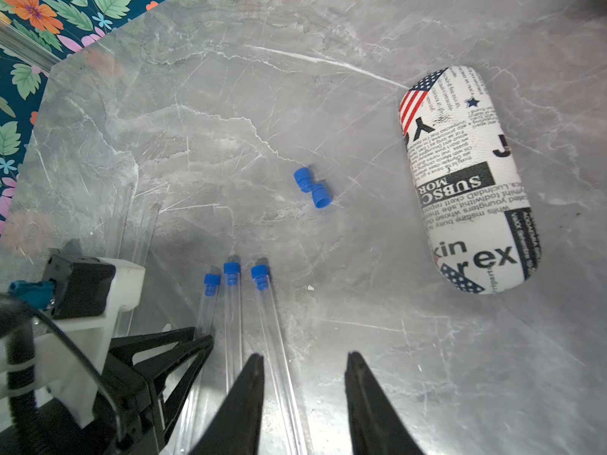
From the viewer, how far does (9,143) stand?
0.550 meters

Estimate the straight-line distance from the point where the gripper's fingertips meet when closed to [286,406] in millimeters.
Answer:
152

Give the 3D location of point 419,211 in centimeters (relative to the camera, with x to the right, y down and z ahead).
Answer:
(9.5, -1.3, 21.2)

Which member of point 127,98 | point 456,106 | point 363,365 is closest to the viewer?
point 363,365

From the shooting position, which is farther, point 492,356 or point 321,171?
point 321,171

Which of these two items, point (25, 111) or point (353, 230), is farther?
point (25, 111)

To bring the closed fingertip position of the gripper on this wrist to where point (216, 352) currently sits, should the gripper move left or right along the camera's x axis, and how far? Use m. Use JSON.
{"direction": "left", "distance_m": 0.085}

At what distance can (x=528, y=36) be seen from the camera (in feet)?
0.686

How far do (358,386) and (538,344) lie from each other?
0.163 metres

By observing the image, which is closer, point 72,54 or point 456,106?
point 456,106

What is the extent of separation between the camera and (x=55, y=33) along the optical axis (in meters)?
0.542

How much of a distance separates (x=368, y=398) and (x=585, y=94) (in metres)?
0.256

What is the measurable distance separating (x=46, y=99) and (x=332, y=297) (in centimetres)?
76.4

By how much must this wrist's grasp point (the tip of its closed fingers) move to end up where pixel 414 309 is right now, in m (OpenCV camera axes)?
(0.087, 0.010, 0.101)

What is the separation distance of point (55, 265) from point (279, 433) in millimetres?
200

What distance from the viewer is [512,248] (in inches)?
6.01

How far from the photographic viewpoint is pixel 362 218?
22.8cm

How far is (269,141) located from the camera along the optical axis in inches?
11.28

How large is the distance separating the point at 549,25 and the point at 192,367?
402mm

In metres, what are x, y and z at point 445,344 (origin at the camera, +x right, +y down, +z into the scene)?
(0.101, 0.078, 0.186)

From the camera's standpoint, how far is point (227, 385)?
0.793 feet

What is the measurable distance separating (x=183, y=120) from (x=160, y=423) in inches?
12.97

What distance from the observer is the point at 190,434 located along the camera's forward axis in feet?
0.803

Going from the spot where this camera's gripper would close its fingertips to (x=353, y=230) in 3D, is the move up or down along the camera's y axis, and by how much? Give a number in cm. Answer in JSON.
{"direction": "up", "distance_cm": 4.6}

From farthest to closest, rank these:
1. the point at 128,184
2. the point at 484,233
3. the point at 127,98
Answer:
the point at 127,98
the point at 128,184
the point at 484,233

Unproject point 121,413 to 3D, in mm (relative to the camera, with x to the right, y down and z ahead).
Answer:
(-112, 106, 155)

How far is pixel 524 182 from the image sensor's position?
189mm
